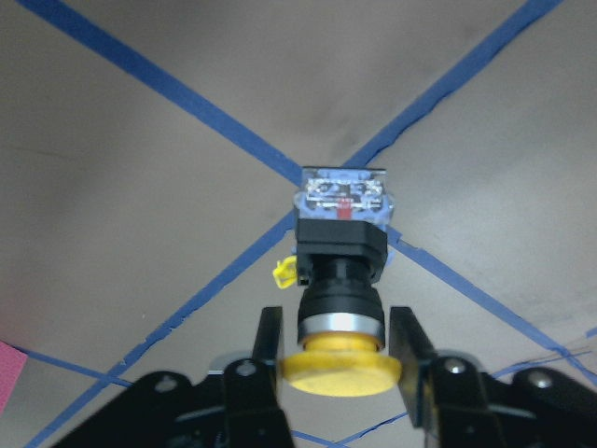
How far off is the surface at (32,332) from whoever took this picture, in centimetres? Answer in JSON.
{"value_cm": 29}

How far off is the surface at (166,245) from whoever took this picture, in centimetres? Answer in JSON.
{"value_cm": 24}

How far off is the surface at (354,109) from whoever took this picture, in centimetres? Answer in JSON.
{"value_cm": 19}

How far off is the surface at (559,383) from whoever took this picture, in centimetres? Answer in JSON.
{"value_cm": 10}

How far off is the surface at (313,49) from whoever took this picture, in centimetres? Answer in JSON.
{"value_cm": 17}

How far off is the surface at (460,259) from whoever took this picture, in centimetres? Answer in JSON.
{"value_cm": 26}

